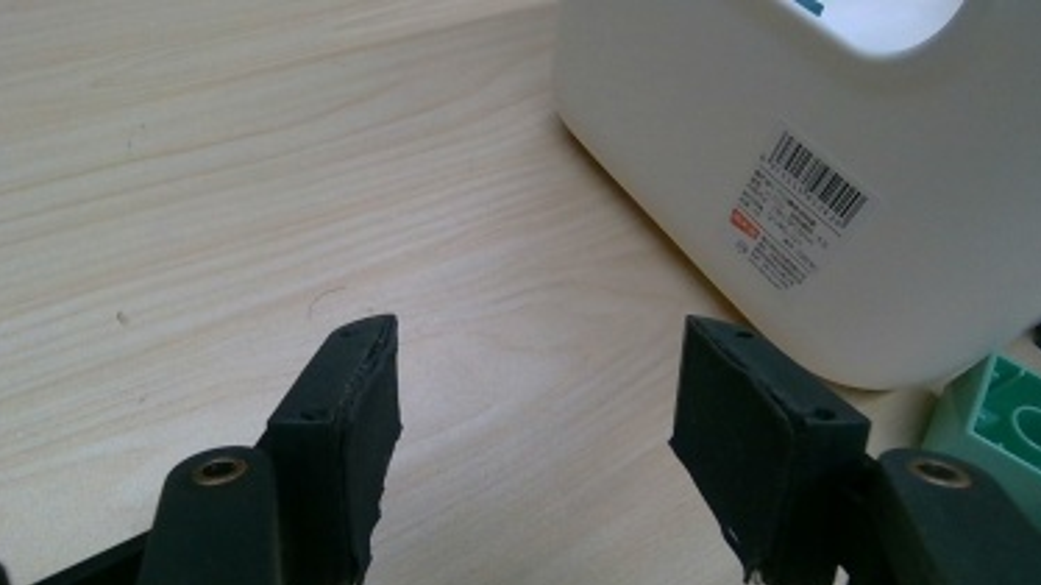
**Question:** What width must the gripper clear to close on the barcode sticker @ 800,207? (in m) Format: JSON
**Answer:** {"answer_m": 0.027}

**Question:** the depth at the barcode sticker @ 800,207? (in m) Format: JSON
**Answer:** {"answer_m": 0.142}

